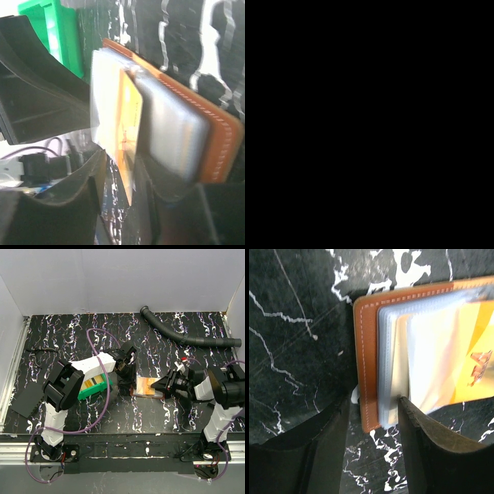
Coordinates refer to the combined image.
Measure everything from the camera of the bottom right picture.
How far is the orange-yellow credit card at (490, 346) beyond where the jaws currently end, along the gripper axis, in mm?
Estimated 25 mm.

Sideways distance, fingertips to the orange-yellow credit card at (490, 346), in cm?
It comes to 8 cm right.

